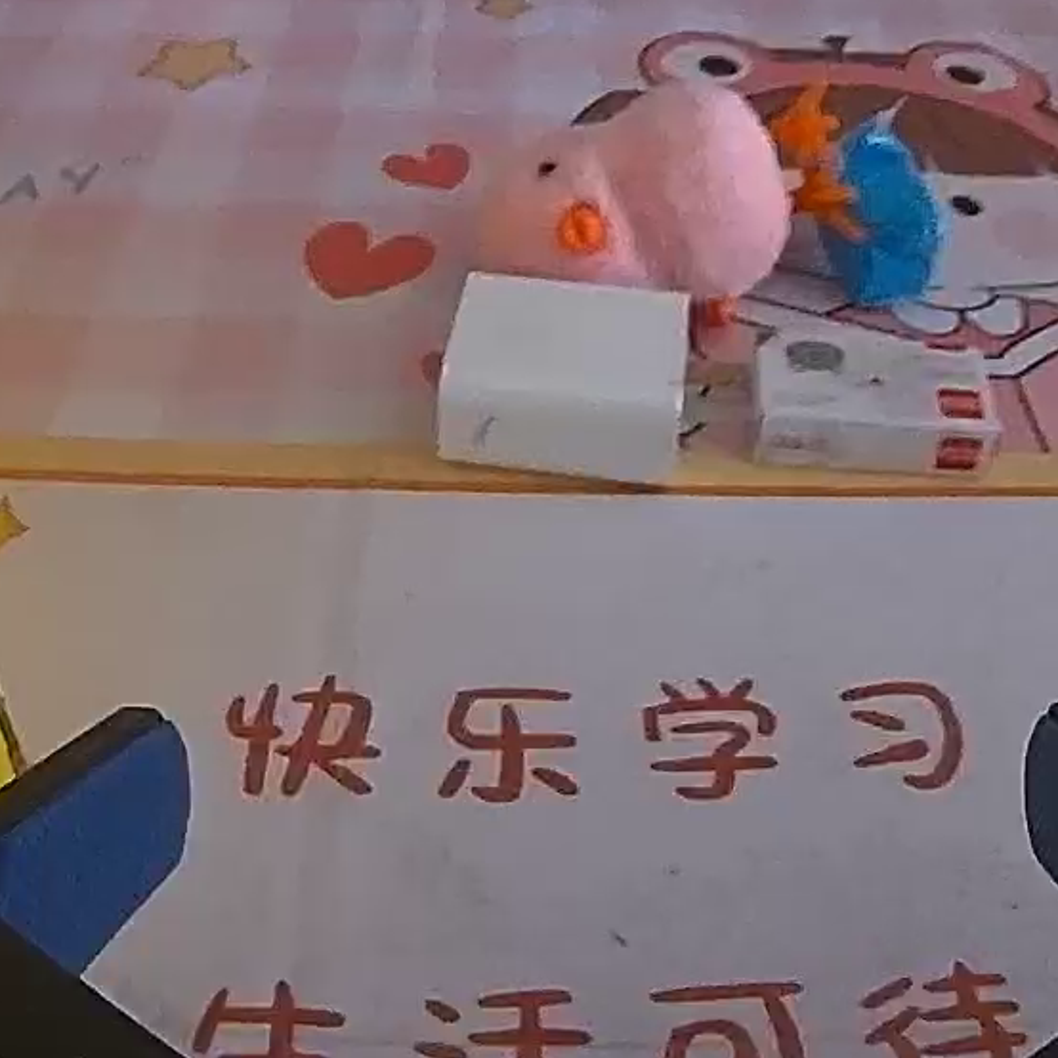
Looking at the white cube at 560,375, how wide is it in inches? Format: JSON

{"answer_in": 2.0}

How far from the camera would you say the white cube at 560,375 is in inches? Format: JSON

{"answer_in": 11.6}

